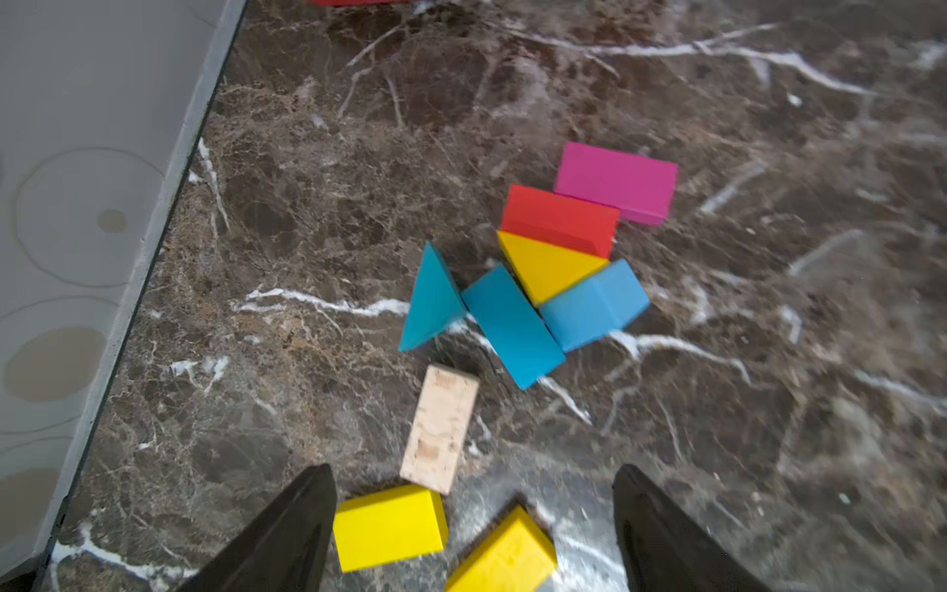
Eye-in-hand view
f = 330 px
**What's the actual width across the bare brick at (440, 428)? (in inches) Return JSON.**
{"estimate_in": 1.2}

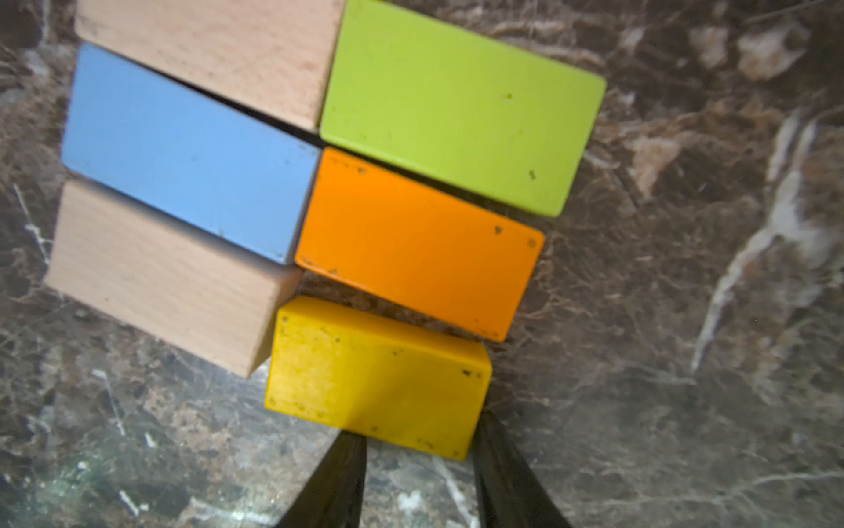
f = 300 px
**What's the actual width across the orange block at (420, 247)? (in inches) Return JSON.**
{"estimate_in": 1.1}

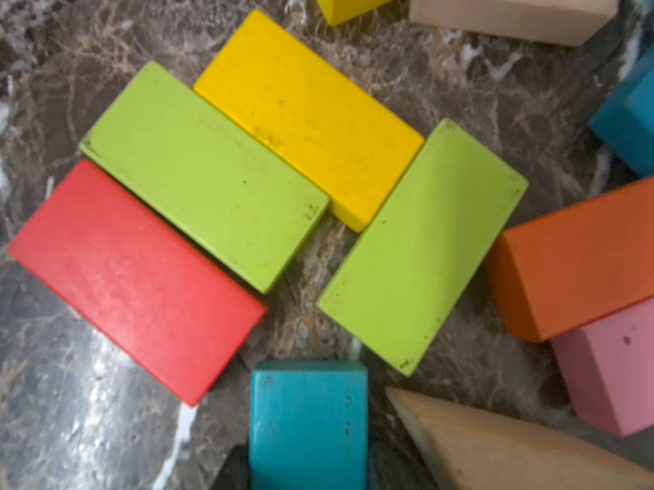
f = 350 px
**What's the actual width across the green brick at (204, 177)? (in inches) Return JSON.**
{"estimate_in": 1.2}

